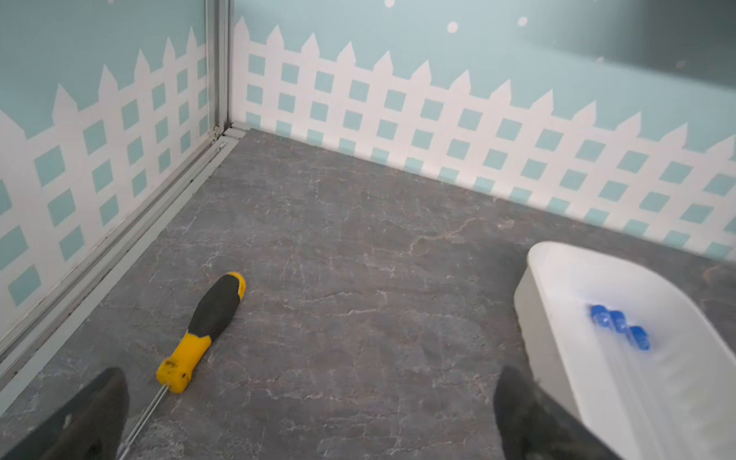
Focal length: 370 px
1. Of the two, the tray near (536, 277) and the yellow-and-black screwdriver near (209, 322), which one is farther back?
The tray is further.
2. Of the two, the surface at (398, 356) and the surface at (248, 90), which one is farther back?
The surface at (248, 90) is further.
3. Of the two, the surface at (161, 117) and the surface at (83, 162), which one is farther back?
The surface at (161, 117) is further.
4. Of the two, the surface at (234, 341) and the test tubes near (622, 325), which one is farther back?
The test tubes near (622, 325) is further.
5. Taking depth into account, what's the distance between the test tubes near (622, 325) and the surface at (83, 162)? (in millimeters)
roughly 608 millimeters
